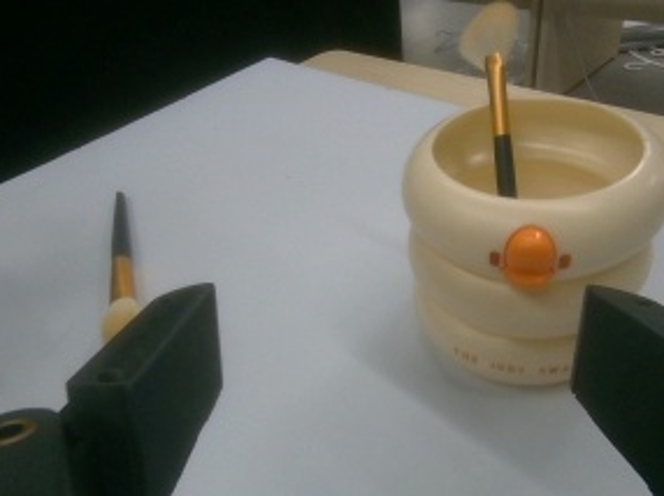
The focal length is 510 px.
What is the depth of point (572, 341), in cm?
20.5
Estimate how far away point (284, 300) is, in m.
0.299
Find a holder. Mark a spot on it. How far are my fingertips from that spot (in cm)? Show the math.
Where the fingertips would meet: pixel (389, 307), depth ≈ 11.2 cm
Holder: pixel (537, 272), depth ≈ 17.0 cm
Ahead = object depth - fingertip depth = 17.0 - 11.2 = 5.8 cm
Right of the fingertips ≈ 5.4 cm
Down from the fingertips ≈ -0.8 cm
Straight-line distance = √(ahead² + right² + down²) = √(5.8² + 5.4² + (-0.8)²) = 8.0 cm
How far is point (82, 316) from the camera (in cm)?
31.6
